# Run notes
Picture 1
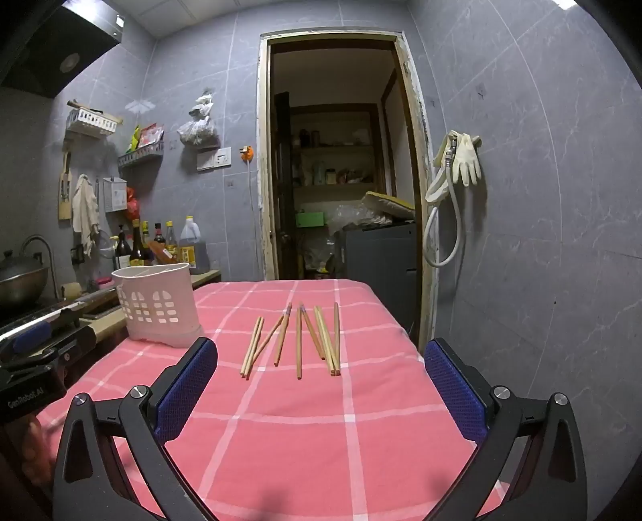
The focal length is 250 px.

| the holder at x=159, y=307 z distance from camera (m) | 0.330 |
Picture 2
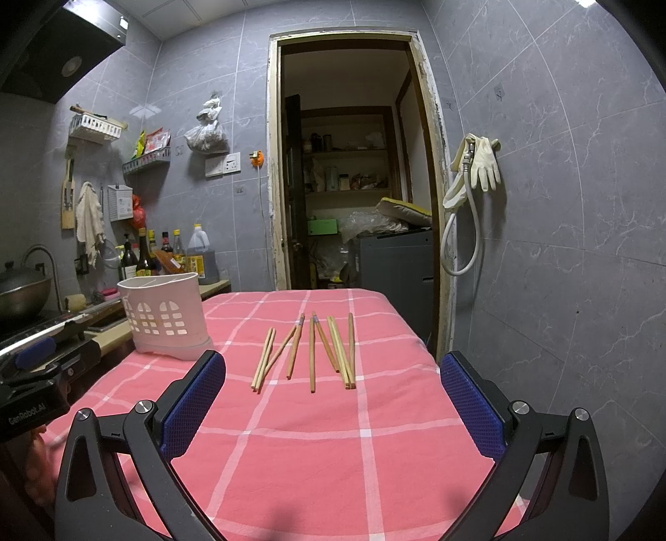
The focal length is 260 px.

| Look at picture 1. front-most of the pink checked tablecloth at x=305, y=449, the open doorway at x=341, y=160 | pink checked tablecloth |
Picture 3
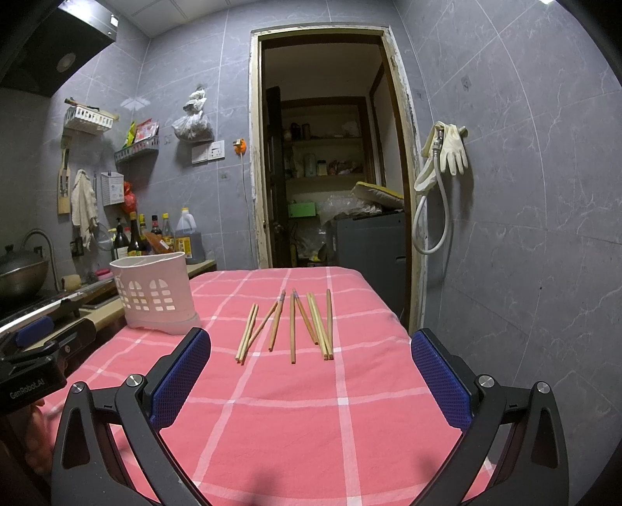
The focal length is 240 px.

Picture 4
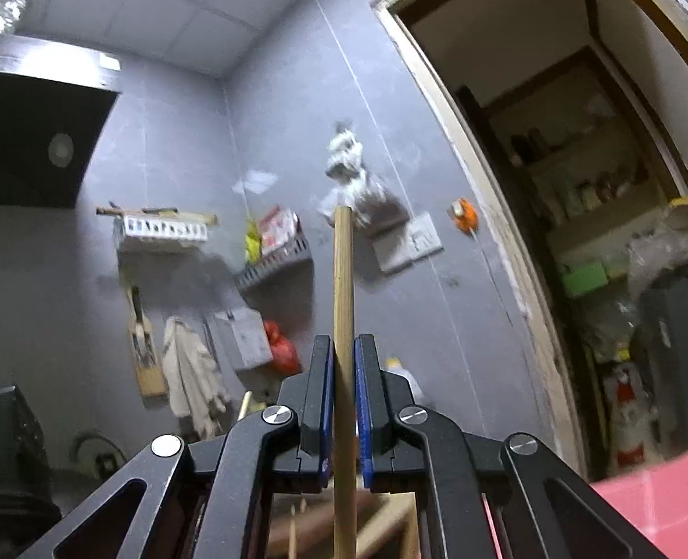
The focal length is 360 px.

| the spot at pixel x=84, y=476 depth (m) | 0.547 |
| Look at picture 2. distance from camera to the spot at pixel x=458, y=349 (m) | 1.056 |
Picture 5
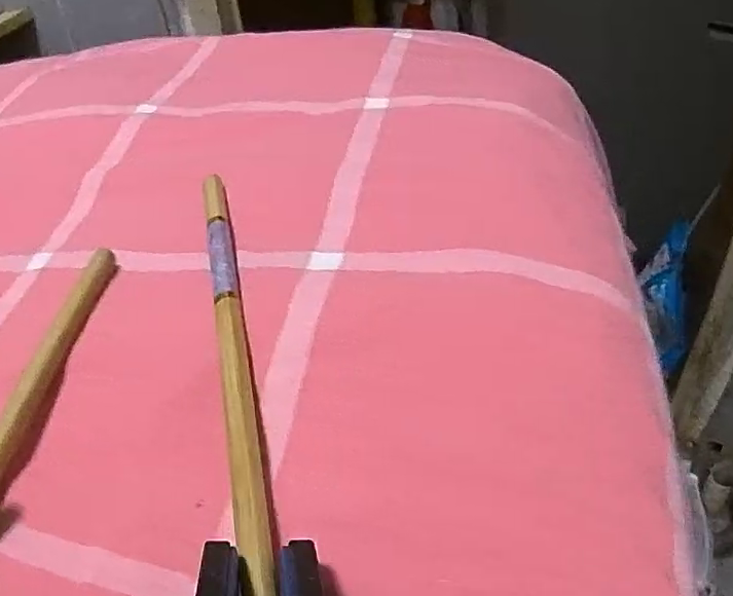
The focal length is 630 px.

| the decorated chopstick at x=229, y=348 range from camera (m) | 0.160 |
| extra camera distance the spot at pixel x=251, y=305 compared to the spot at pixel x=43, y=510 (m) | 0.047 |
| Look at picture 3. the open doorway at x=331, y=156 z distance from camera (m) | 2.183 |
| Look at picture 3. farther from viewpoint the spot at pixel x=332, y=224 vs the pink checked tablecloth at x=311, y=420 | spot at pixel x=332, y=224 |
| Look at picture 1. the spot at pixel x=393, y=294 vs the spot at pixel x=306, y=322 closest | spot at pixel x=306, y=322 |
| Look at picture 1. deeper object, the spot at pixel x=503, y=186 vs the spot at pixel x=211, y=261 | spot at pixel x=211, y=261 |
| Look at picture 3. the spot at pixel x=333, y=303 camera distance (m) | 0.446 |
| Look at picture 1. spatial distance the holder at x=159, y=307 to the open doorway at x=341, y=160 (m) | 2.202 |
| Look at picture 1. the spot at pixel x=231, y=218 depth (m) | 1.010 |
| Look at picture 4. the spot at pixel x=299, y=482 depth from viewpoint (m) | 0.068 |
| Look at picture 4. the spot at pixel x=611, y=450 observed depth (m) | 1.225 |
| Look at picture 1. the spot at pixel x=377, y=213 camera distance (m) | 1.461 |
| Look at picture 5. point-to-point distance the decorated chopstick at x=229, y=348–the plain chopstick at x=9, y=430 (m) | 0.064 |
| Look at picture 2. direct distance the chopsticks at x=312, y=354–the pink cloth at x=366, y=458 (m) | 0.202 |
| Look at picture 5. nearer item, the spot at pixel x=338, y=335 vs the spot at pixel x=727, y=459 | spot at pixel x=338, y=335 |
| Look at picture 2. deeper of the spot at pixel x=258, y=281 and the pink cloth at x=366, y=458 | spot at pixel x=258, y=281 |
